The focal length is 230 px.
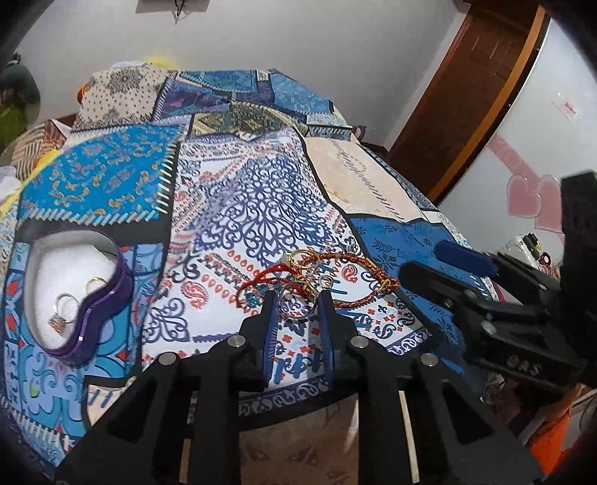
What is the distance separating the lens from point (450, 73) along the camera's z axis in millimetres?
1250

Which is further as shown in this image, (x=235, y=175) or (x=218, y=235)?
(x=235, y=175)

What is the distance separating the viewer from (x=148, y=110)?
37.8 centimetres

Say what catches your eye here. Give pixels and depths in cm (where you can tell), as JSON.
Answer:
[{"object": "silver ring", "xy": [296, 303]}, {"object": "purple heart-shaped box", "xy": [111, 298], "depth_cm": 11.2}, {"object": "patchwork bedspread", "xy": [261, 209], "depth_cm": 17.5}, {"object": "wooden door", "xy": [465, 93], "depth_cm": 118.3}]

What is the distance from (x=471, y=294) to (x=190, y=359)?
132 mm

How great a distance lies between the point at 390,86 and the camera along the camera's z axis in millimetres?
1520

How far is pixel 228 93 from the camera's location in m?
0.553

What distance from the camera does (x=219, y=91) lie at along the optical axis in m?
0.545

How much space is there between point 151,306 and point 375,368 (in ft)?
0.395

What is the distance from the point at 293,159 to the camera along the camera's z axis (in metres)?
0.237

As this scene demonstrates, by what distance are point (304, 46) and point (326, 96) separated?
0.456 m

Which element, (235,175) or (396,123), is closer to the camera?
(235,175)

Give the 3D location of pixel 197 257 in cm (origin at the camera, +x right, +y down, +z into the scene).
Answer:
(-6.4, 1.1, 13.5)

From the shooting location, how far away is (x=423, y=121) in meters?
1.644

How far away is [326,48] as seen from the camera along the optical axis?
1.127 m

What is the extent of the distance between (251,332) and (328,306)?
0.039 m

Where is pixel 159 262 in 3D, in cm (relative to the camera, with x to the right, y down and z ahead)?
(-11.3, 1.7, 16.0)

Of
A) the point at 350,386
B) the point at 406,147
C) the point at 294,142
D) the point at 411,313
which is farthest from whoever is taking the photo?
the point at 406,147
